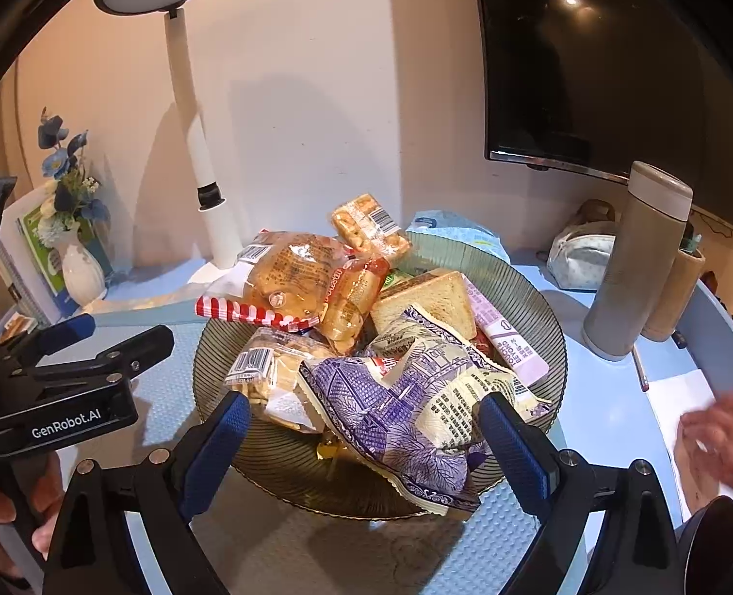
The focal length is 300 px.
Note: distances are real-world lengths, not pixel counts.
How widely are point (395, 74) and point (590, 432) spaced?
0.446 m

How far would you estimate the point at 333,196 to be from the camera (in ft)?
1.385

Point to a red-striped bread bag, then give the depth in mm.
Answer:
(291, 278), 217 mm

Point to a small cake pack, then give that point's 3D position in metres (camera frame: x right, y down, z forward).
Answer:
[369, 230], at (0.003, -0.063, 0.276)

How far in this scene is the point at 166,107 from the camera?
33.3 centimetres

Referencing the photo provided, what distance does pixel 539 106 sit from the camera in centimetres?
22.1

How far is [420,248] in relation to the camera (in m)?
0.301

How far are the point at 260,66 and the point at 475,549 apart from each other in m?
0.554

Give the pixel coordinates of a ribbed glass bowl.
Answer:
(534, 297)

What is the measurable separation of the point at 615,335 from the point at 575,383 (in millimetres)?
72

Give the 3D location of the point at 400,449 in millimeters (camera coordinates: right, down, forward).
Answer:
(14, 59, 106)

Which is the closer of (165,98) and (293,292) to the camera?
(293,292)

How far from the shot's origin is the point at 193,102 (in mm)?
282

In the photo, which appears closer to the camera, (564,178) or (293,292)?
(293,292)

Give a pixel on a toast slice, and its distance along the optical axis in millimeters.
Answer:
(427, 293), 213 millimeters

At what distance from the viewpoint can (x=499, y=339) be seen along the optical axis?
0.203 m

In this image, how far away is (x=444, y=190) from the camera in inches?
15.63

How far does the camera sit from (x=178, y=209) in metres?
0.451

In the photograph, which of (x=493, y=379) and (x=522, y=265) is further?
(x=522, y=265)

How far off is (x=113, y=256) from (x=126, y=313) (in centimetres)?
29.6

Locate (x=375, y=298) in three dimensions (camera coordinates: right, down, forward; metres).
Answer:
(0.006, 0.001, 0.214)

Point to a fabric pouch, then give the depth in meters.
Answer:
[578,259], 0.311 meters

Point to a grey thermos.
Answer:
(636, 259)
